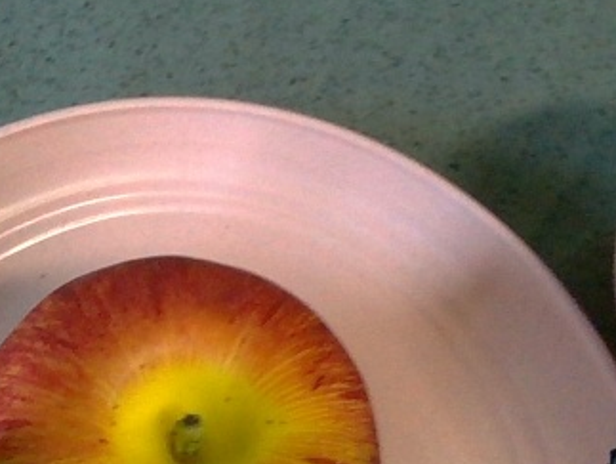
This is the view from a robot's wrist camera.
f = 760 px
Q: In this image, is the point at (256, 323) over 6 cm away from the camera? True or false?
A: True
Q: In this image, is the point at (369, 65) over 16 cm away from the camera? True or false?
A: True
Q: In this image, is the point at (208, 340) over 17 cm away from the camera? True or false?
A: False
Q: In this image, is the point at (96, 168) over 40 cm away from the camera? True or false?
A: False
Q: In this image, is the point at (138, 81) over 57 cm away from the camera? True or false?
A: False
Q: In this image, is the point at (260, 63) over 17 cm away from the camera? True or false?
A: True
